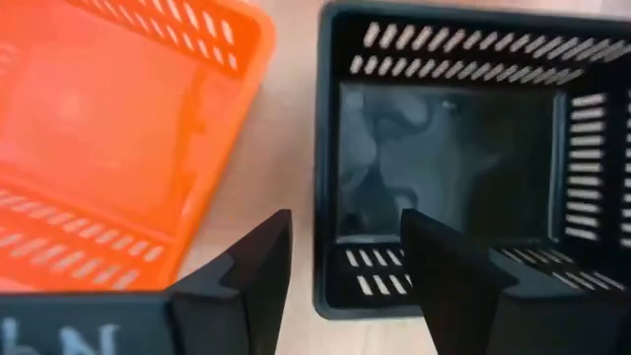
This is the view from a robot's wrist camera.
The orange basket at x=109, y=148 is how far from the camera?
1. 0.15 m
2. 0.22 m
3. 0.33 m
1.
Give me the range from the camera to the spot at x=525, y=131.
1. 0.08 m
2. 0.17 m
2.
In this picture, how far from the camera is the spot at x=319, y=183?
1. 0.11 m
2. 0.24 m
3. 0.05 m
1.
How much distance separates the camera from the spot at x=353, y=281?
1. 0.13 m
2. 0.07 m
1.
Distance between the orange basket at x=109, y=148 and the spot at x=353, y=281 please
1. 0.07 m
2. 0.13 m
2.
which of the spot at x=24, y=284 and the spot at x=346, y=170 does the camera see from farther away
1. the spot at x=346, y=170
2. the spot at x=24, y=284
1.
